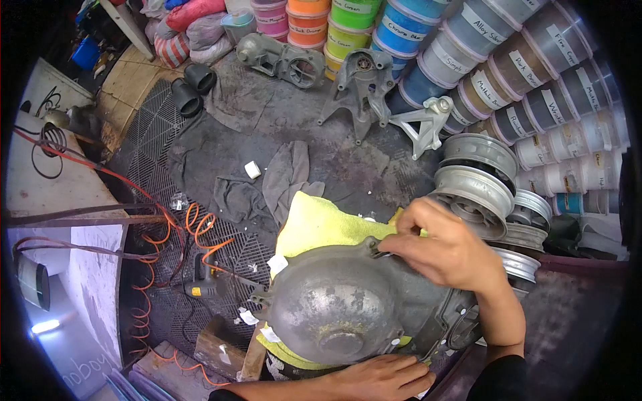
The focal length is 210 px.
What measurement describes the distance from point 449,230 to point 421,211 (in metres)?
0.035

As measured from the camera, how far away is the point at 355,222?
0.899ft

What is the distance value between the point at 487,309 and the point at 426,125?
2.084 ft

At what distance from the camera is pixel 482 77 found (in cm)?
37.1

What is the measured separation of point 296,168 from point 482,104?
2.266 ft

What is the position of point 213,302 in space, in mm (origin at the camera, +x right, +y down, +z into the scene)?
(-453, 437, 683)

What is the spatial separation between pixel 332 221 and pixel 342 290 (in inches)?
3.55

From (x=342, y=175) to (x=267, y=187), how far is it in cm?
28.1

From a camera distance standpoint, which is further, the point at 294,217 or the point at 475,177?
the point at 475,177

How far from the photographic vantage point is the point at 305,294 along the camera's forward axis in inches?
7.33

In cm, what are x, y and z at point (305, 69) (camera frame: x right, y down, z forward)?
(-6.4, -49.6, 68.4)

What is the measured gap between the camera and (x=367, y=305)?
0.181 meters

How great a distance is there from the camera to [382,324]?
0.183 metres

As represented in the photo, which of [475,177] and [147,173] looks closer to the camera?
[475,177]

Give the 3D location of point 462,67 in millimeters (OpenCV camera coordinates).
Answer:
(389, -361, 380)

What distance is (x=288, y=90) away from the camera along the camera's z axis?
77.7 centimetres

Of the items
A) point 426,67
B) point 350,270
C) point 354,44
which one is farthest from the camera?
point 354,44

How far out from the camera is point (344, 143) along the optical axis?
776 mm

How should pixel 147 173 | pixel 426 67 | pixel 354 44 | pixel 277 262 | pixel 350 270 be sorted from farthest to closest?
pixel 147 173
pixel 354 44
pixel 426 67
pixel 277 262
pixel 350 270

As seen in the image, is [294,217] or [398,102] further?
[398,102]

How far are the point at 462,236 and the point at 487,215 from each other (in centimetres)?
60.7

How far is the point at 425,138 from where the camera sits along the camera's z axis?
0.675m

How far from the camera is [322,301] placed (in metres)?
0.180
